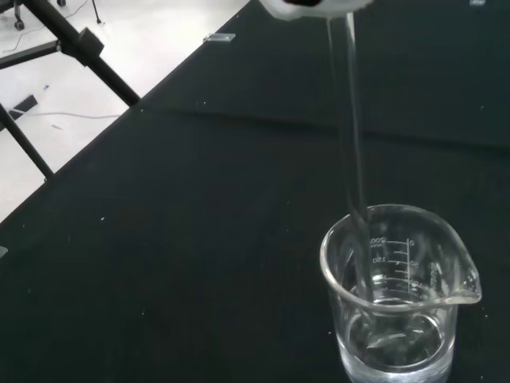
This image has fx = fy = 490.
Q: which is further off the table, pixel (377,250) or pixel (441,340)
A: pixel (377,250)
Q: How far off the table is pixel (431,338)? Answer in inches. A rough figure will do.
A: around 1 inch
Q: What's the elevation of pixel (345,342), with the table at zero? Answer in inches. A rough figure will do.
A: around 2 inches
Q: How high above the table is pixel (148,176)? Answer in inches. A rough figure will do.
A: around 0 inches
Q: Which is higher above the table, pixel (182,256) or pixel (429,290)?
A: pixel (429,290)
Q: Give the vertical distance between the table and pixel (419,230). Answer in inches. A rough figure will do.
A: around 3 inches
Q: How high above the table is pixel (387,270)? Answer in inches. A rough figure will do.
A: around 2 inches
